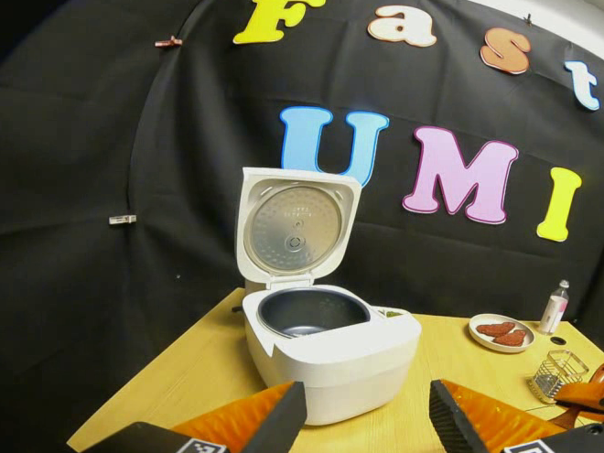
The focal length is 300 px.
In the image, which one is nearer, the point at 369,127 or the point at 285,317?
the point at 285,317

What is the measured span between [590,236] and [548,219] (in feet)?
0.829

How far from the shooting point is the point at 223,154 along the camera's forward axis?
2.889 ft

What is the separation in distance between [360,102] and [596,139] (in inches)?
35.88

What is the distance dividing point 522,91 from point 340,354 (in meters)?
1.042

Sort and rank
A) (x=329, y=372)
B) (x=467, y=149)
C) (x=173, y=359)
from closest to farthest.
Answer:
(x=329, y=372) → (x=173, y=359) → (x=467, y=149)

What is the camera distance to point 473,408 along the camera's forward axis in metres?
0.087

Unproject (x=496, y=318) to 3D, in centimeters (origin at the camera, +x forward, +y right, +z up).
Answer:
(69.8, 57.7, -31.4)

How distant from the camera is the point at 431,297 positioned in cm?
84.8

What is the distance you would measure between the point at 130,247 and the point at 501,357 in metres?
1.181

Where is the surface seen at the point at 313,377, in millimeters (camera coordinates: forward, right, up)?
(310, 5, -205)

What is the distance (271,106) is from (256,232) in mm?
532

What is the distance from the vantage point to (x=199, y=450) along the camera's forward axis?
65mm

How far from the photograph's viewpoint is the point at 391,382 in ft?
1.173

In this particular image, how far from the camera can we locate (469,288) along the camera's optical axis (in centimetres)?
81.4

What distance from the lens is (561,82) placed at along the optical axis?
62.2 centimetres

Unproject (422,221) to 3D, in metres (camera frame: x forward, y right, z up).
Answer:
(0.823, 0.357, 0.020)

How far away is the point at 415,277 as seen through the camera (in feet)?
2.788

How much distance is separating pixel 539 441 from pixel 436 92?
0.960 metres

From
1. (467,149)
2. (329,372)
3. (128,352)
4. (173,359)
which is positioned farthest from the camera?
(128,352)

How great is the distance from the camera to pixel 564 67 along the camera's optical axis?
600mm

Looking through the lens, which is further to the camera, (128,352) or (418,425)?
(128,352)

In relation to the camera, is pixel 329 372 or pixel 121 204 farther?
pixel 121 204
